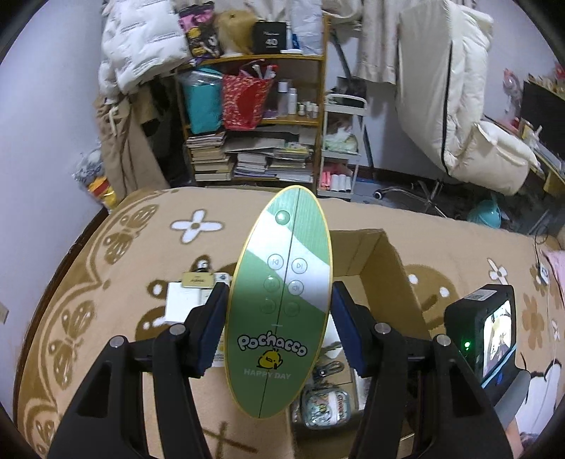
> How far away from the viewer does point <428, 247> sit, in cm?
Approximately 39.0 cm.
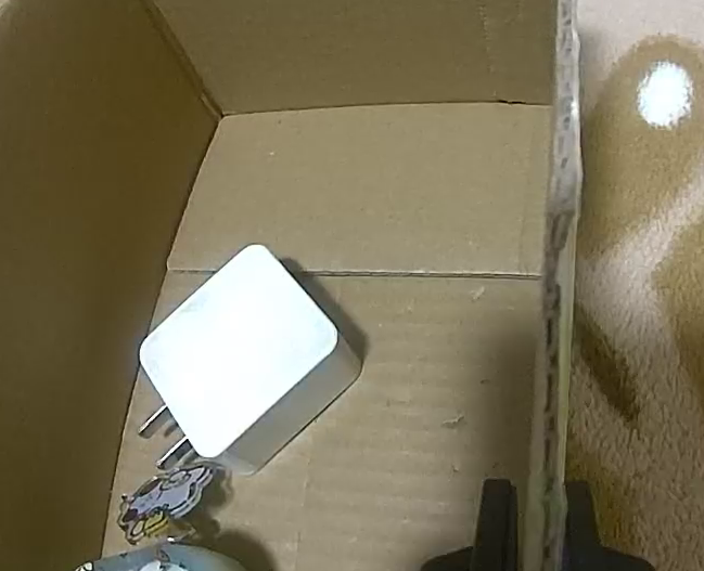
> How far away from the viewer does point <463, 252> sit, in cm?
Approximately 20.1 cm.
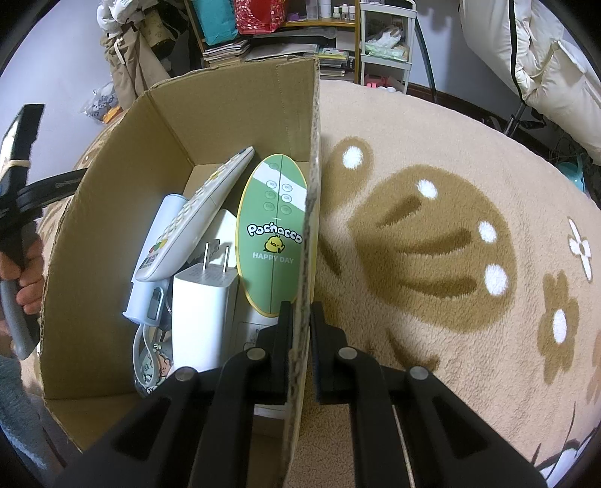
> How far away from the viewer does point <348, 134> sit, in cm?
Approximately 23.3 cm.
